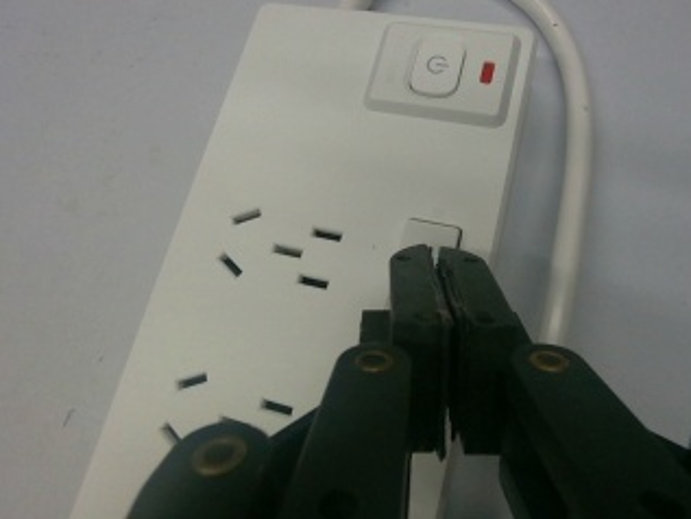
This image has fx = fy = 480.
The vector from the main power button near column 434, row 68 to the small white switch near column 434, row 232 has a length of 0.046 m.
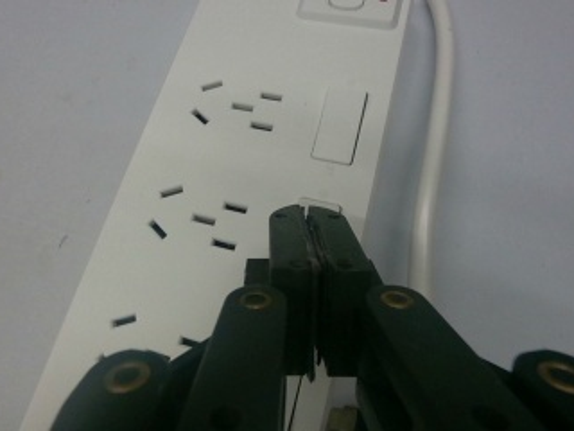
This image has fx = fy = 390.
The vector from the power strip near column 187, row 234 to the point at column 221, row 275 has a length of 0.018 m.
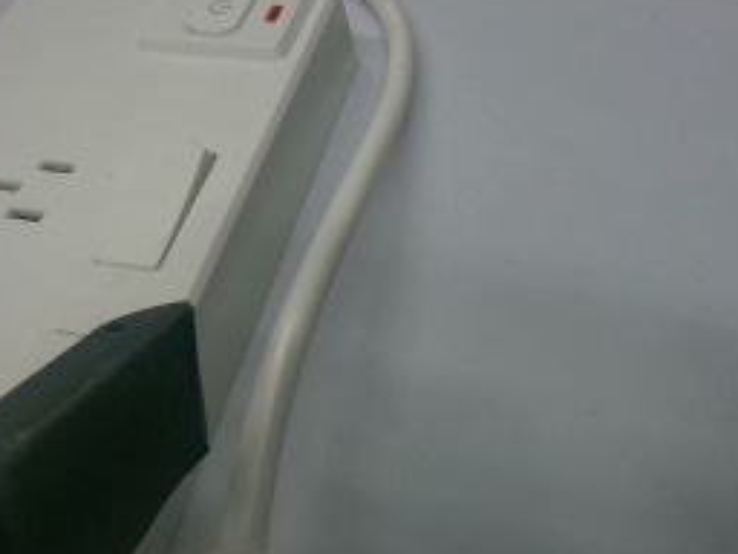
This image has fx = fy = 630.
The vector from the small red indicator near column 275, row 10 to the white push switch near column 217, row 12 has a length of 0.014 m.
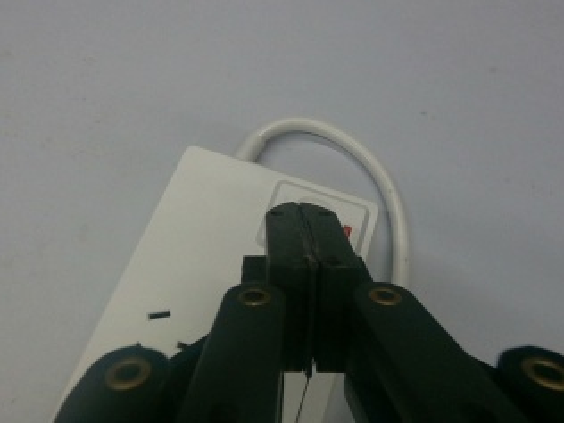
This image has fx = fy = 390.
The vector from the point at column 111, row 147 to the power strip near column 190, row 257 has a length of 0.082 m.
